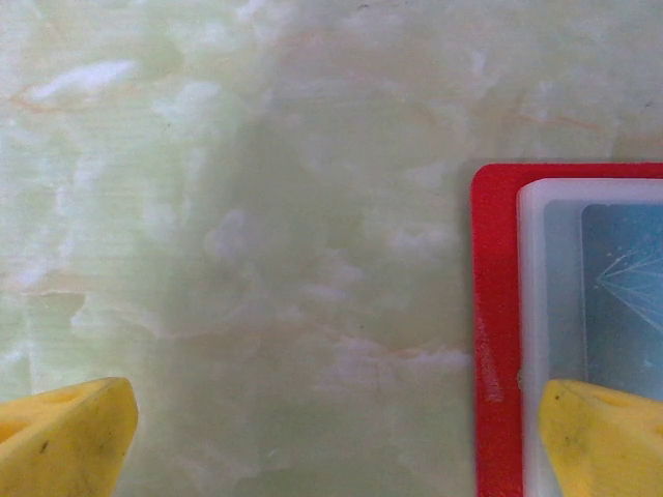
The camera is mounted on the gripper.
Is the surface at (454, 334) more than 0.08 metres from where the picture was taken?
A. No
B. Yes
B
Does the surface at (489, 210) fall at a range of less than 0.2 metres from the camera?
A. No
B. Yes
B
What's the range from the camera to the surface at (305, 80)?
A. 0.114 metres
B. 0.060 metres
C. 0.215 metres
A
